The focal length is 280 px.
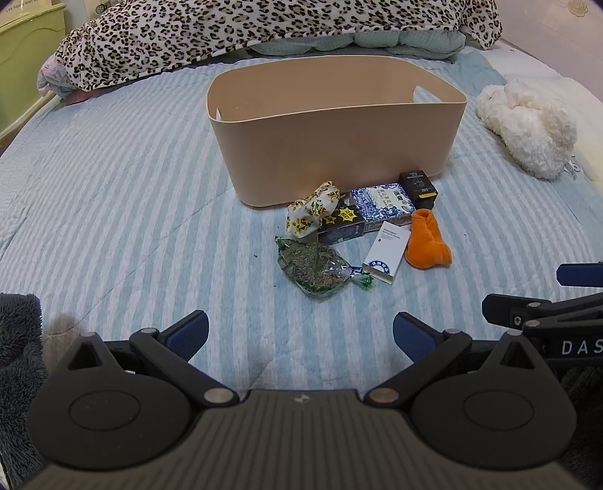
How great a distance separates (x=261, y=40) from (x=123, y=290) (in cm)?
68.3

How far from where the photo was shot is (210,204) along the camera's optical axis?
31.2 cm

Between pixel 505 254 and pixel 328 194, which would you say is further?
pixel 505 254

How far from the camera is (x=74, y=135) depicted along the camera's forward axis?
1.502ft

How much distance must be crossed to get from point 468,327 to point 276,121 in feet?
0.821

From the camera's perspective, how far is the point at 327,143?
0.244 meters

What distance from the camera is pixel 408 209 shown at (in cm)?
27.7

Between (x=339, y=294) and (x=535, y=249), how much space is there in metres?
0.264

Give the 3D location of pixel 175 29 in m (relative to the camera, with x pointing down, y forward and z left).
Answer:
(-0.572, 0.522, 0.336)

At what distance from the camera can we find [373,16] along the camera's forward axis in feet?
1.778

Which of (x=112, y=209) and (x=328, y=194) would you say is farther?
(x=112, y=209)

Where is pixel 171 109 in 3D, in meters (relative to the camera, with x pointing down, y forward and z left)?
(-0.273, 0.471, 0.261)

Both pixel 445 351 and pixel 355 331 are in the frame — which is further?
pixel 355 331

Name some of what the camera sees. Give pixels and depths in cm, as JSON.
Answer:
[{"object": "orange sock", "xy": [428, 241], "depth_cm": 24.8}, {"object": "striped bed", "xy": [132, 211], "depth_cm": 31.1}, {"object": "herb packet", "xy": [315, 270], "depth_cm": 23.5}, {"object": "beige bin", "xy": [335, 151], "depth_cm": 25.4}]

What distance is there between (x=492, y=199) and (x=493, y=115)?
18.7 cm

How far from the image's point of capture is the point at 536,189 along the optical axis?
1.059ft

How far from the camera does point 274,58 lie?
0.637m

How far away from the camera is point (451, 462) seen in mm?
35
